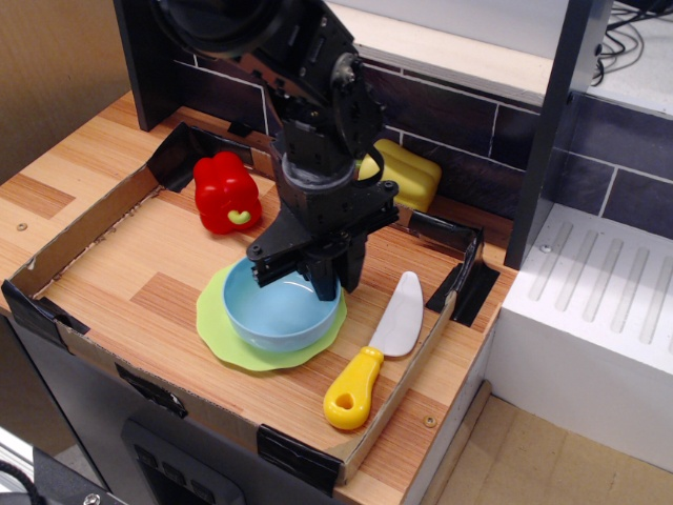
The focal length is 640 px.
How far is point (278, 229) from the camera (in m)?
0.376
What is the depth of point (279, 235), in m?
0.373
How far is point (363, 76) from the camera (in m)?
0.302
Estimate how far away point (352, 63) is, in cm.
29.2
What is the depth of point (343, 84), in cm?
28.7
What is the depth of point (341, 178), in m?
0.336
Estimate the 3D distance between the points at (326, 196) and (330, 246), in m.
0.052
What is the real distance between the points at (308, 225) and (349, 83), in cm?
10.0
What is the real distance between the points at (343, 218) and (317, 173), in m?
0.045
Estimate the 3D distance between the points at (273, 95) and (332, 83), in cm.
4.5
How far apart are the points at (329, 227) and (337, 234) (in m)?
0.007
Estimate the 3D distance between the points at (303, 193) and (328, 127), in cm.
4.9
